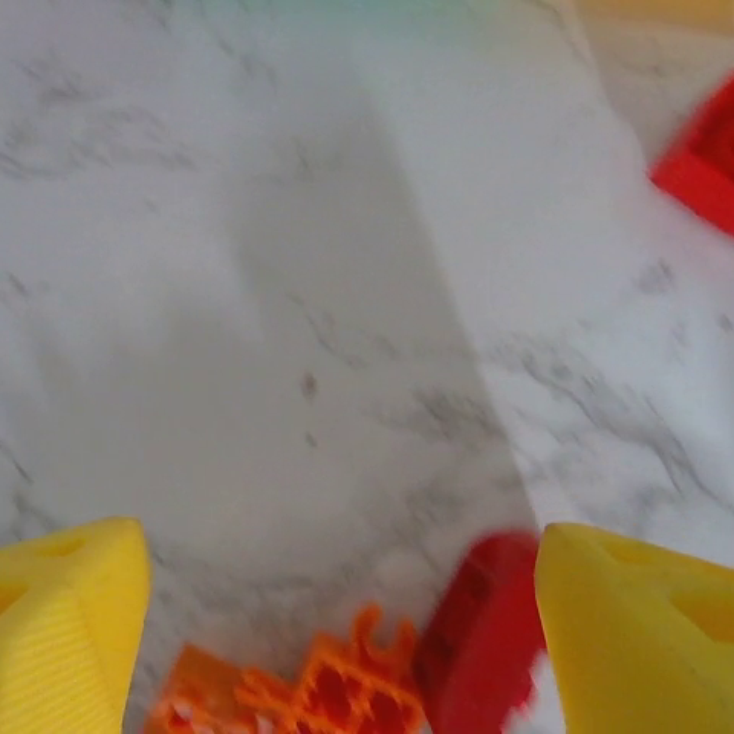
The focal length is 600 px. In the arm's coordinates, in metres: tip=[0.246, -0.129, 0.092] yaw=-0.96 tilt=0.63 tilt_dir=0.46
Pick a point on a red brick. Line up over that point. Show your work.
Red brick: at (477, 635)
Spot straight below the gripper: (313, 492)
Error right in the image ≈ 0.038 m
Error up in the image ≈ -0.031 m
Image right, in the arm's axes = (cos(yaw), sin(yaw)) = (cos(-0.96), sin(-0.96)) = (0.574, -0.819)
Image up, in the arm's axes = (-sin(yaw), cos(yaw)) = (0.819, 0.574)
Move = error right × image right + error up × image up = 0.038 × (0.574, -0.819) + (-0.031) × (0.819, 0.574) = (-0.004, -0.049) m
Target = tip + move = (0.246, -0.129) + (-0.004, -0.049) = (0.242, -0.178) m
Distance to move = √((-0.004)² + (-0.049)²) = 0.049 m
Lined up already (within 0.02 m)? 0.049 ≥ 0.02, so no
